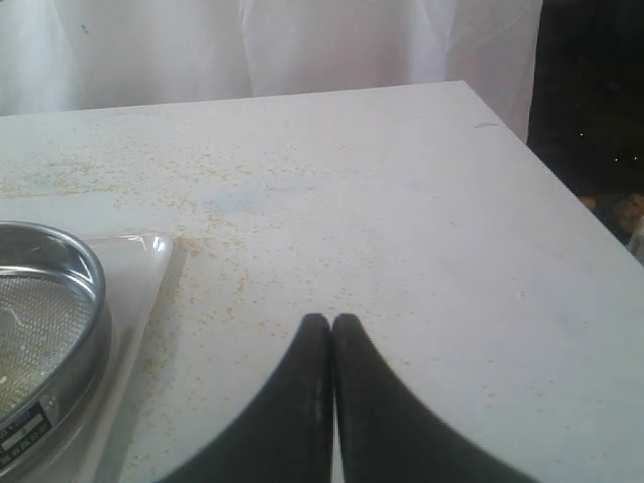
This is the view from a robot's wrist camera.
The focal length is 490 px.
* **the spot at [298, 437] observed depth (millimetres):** 69
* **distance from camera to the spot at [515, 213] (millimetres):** 449
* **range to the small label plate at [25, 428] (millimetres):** 243
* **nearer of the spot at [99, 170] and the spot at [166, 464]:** spot at [166, 464]
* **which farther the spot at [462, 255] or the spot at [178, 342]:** spot at [462, 255]
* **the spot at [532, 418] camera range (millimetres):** 281
